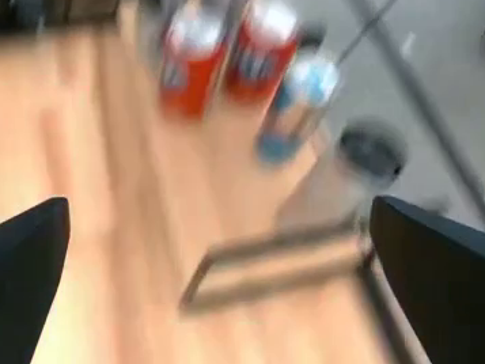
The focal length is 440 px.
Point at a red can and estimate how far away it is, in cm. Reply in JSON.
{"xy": [266, 40], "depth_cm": 44.4}
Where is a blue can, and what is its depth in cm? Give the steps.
Pixel: (313, 79)
Endpoints: (274, 96), (321, 120)
Apparent size = √((321 - 274)² + (120 - 96)²) = 53 px
Real size ≈ 5.0 cm
Distance = focal length · real size / apparent size = 440 · 5.0 / 53 = 41.5 cm
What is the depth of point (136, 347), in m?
0.435
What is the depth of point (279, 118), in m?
0.438
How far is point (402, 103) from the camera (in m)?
1.769
